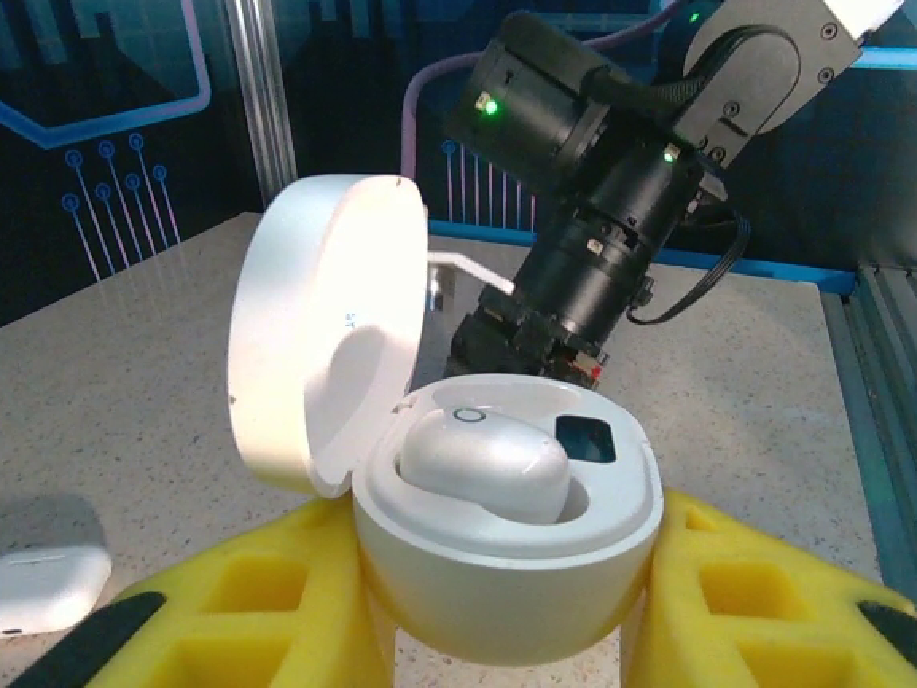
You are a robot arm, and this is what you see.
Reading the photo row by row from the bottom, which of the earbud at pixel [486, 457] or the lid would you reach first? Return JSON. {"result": "the earbud"}
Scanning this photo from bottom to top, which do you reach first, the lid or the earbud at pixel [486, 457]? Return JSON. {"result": "the earbud"}
